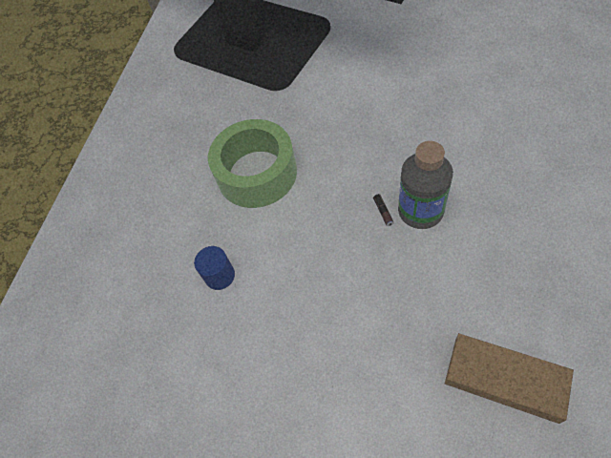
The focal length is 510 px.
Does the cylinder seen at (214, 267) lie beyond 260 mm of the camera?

yes

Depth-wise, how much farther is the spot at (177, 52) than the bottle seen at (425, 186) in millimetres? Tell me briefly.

Approximately 270 mm.

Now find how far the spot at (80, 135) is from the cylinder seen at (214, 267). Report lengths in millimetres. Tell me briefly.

Close to 1627 mm.

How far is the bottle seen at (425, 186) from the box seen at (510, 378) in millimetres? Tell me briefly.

Best guess: 212 mm.

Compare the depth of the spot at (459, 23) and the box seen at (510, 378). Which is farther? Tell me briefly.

The more distant is the spot at (459, 23).

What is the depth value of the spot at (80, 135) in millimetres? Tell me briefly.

Somewhere near 1956 mm.

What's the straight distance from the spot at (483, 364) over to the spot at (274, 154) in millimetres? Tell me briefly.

That's roughly 379 mm.

